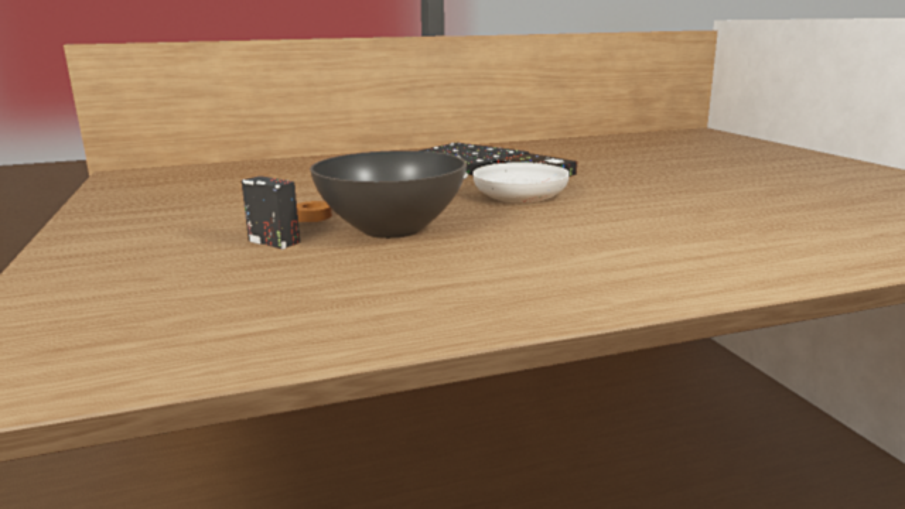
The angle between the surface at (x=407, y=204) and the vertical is 28 degrees.
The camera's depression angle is 19 degrees.
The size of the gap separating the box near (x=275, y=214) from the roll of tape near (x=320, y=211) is 78 millimeters.
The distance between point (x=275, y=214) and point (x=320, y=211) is 146 millimeters.
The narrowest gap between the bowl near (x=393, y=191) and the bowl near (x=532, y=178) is 100 millimeters.
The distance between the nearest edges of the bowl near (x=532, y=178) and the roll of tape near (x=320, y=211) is 254 millimeters.
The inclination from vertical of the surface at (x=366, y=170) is 23 degrees.
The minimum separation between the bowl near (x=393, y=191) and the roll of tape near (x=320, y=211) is 44 millimeters.
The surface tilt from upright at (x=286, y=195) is 0 degrees.
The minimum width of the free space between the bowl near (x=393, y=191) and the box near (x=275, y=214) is 27 millimeters.
